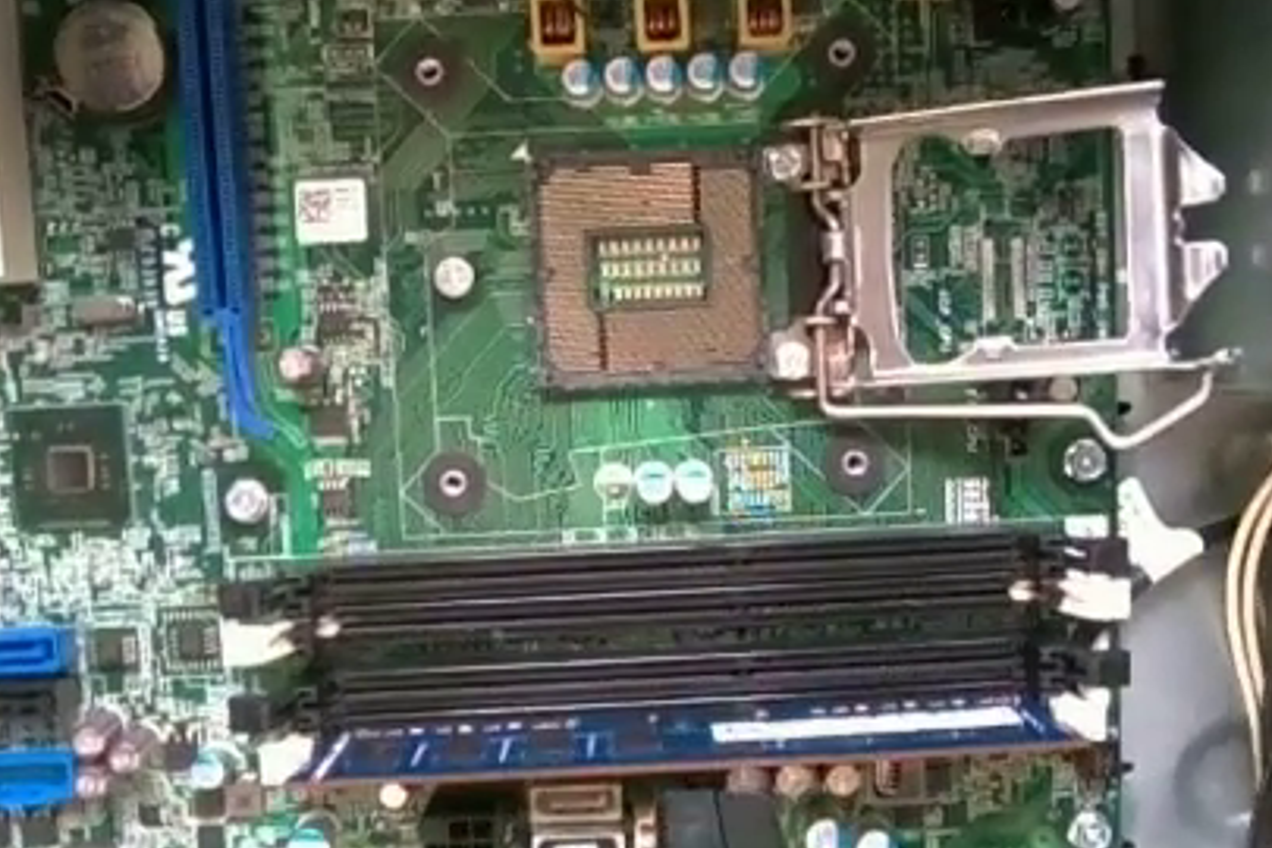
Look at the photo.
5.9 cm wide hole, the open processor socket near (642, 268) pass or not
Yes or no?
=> Yes
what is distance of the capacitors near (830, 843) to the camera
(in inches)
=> 9.1 in
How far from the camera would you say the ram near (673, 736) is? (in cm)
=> 21.8 cm
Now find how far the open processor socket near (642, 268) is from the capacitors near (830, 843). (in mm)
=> 112 mm
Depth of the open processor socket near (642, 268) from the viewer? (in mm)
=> 227 mm
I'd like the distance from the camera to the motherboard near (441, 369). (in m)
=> 0.230 m
